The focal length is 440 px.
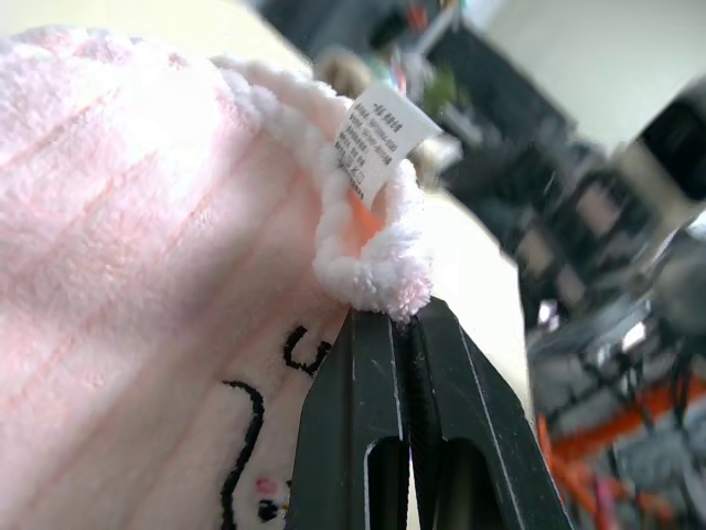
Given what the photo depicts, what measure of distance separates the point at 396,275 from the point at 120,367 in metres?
0.054

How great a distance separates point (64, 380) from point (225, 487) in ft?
0.111

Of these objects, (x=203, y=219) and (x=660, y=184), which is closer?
(x=203, y=219)

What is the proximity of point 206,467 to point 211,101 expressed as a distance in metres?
0.085

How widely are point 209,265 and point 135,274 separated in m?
0.015

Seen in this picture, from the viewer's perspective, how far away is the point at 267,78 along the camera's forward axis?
0.131m

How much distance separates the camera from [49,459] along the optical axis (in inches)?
2.77

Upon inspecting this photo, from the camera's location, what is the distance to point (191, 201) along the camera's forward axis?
96 millimetres

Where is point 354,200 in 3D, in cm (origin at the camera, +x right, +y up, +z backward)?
(0.0, 1.7, -10.5)

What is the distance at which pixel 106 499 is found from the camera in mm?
73

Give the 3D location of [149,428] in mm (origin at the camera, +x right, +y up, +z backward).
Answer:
(-37, -29, -79)

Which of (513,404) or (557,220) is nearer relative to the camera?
(513,404)

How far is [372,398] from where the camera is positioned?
0.062 m

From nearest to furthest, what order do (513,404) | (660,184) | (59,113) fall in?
1. (513,404)
2. (59,113)
3. (660,184)

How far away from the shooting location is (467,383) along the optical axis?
67mm

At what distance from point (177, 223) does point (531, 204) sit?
170 millimetres

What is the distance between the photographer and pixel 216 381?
0.283ft

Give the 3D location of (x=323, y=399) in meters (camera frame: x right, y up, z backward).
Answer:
(-0.004, -0.018, -0.061)

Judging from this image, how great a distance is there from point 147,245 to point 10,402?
34mm

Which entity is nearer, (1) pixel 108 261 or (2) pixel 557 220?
(1) pixel 108 261

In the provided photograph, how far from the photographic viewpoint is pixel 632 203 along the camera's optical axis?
0.610 ft

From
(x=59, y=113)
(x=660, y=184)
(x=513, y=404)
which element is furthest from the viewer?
(x=660, y=184)

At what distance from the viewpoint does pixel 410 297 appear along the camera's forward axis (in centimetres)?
7.4
